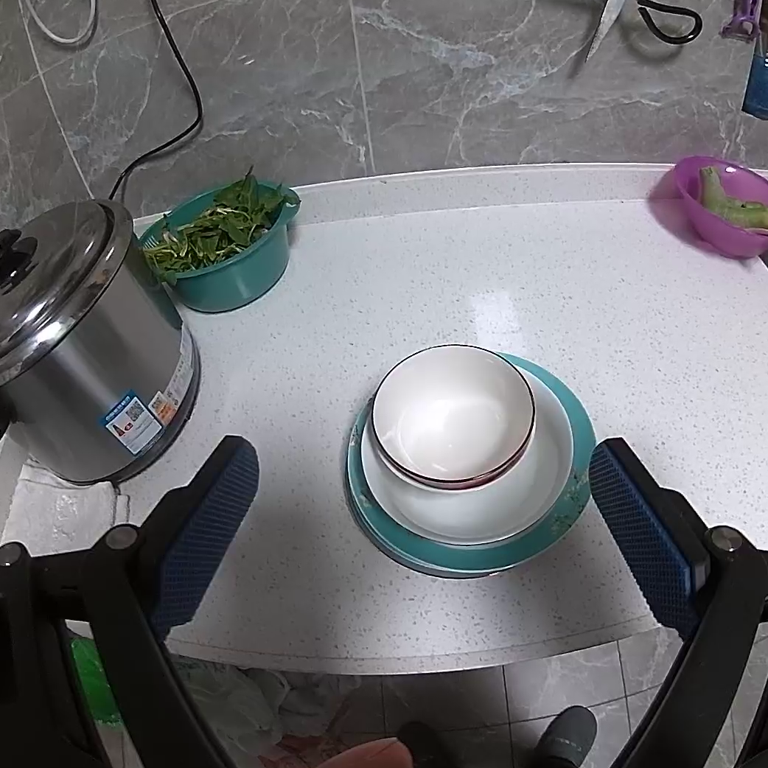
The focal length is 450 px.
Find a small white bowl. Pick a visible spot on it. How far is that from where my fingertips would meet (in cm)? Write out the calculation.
Where the fingertips would meet: at (419, 436), depth ≈ 13.1 cm
Small white bowl: at (455, 410), depth ≈ 34.0 cm
Ahead = object depth - fingertip depth = 34.0 - 13.1 = 20.9 cm
Right of the fingertips ≈ 2.7 cm
Down from the fingertips ≈ 3.6 cm
Total distance = sqrt(ahead^2 + right^2 + down^2) = sqrt(20.9^2 + 2.7^2 + 3.6^2) = 21.4 cm
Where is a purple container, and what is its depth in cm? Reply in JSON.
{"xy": [741, 184], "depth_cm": 55.6}
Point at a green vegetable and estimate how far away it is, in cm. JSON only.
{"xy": [242, 214], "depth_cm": 52.7}
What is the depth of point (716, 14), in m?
0.41
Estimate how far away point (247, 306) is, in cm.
52.9
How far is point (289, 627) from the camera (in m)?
0.28
